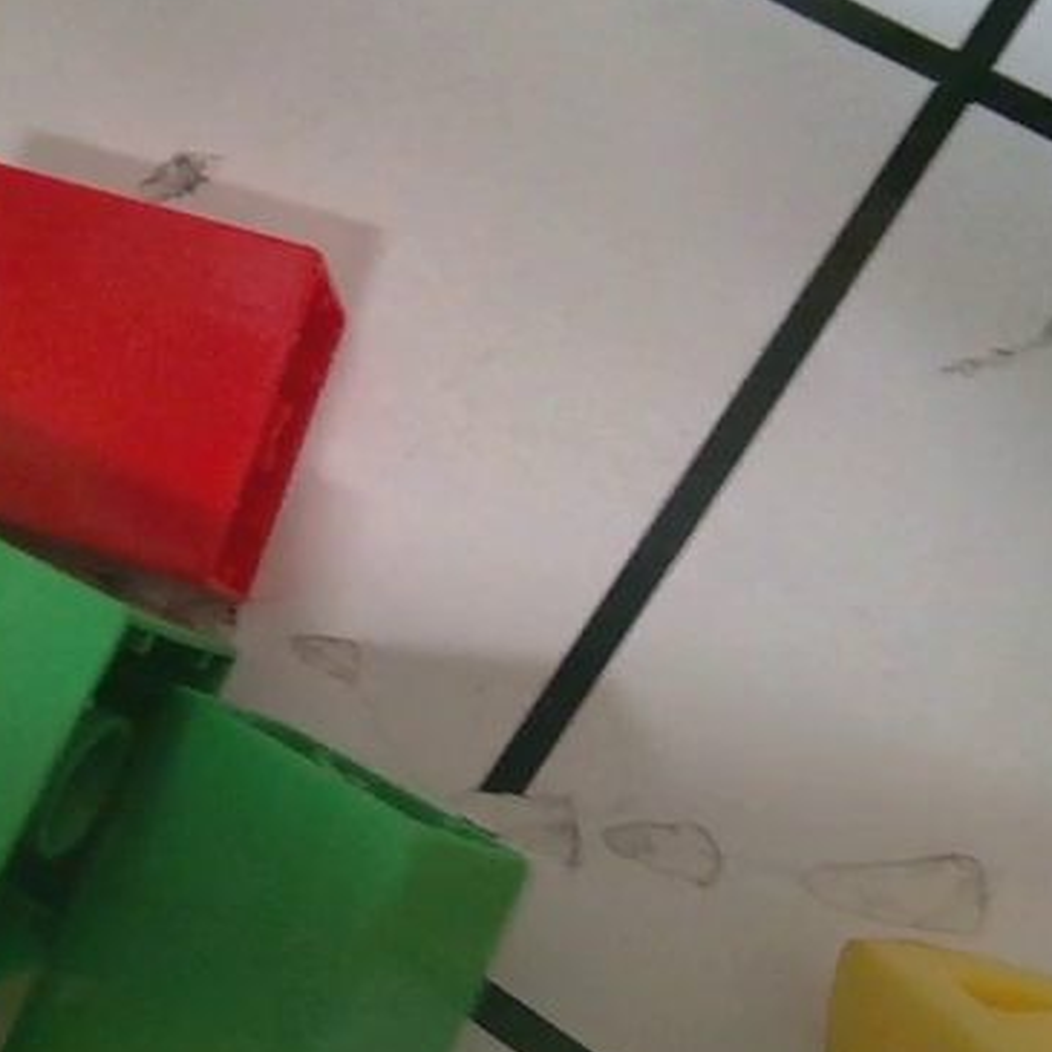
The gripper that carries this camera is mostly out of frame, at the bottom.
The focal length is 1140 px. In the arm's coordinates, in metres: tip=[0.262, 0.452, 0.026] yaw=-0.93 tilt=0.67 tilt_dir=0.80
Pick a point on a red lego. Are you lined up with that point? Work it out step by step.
Red lego: at (90, 373)
Spot straight below the gripper: (398, 1014)
Gap right in the image ≈ -0.027 m
Gap up in the image ≈ 0.055 m
Image right, in the arm's axes = (cos(yaw), sin(yaw)) = (cos(-0.93), sin(-0.93)) = (0.598, -0.802)
Image up, in the arm's axes = (-sin(yaw), cos(yaw)) = (0.802, 0.598)
Move = gap right × image right + gap up × image up = -0.027 × (0.598, -0.802) + 0.055 × (0.802, 0.598) = (0.028, 0.055) m
Target = tip + move = (0.262, 0.452) + (0.028, 0.055) = (0.290, 0.507) m
Length of the move = √(0.028² + 0.055²) = 0.062 m
Lined up (within 0.02 m)? 0.062 ≥ 0.02, so no
